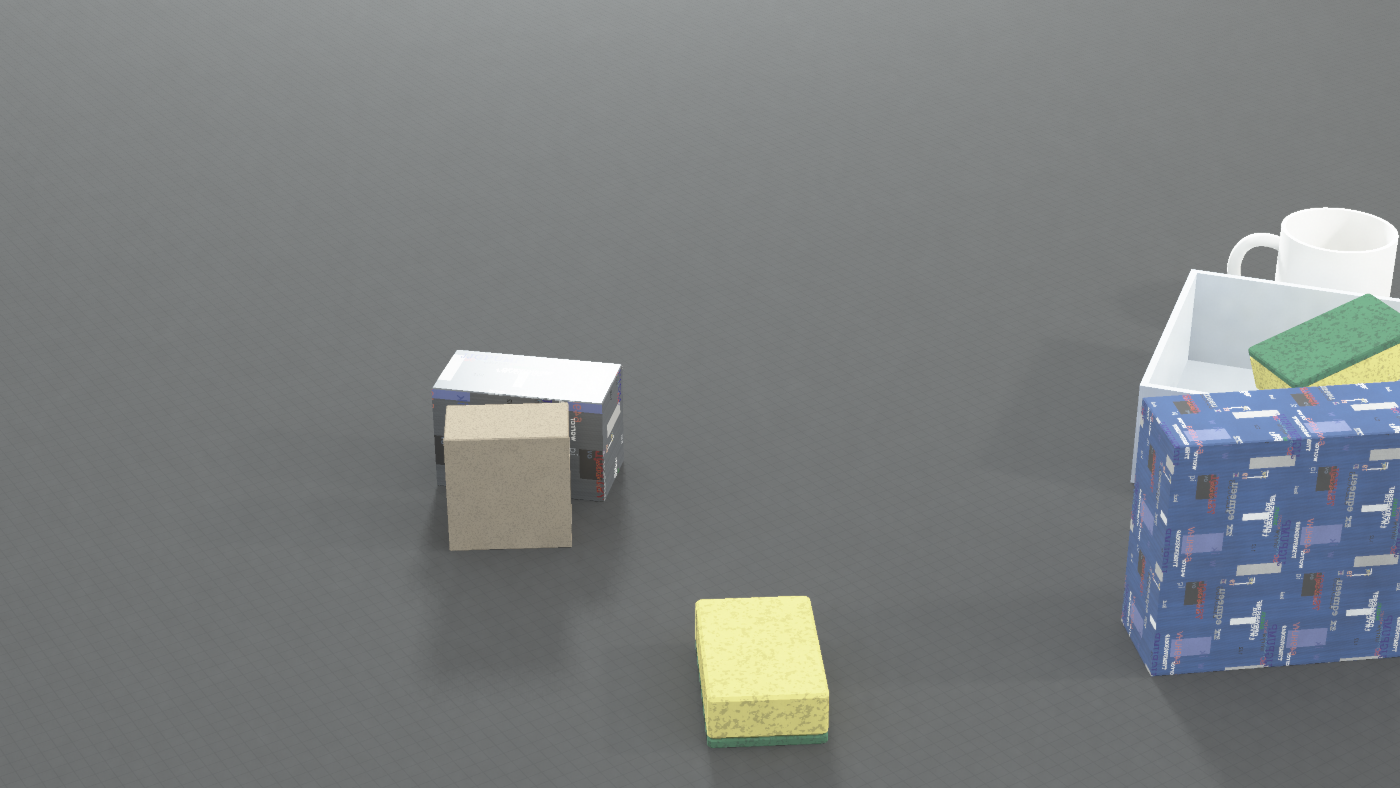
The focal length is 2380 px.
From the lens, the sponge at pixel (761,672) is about 137 centimeters away.
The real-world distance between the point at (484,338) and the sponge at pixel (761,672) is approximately 55 centimeters.
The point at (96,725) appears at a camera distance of 138 centimeters.
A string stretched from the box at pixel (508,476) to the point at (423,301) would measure 40 centimeters.
